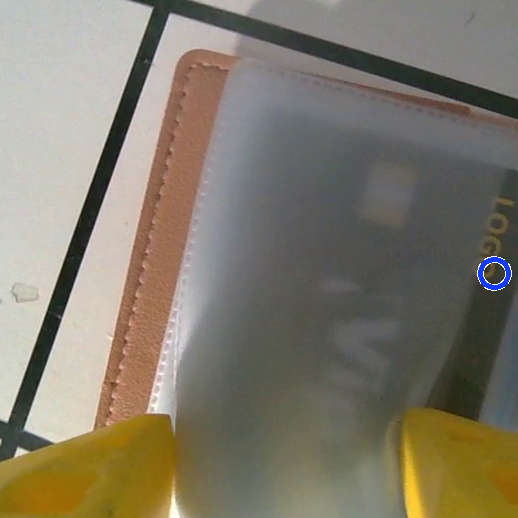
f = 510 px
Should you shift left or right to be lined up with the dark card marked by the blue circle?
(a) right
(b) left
a
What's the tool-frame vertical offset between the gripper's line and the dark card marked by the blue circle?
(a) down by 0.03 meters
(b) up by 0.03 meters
b
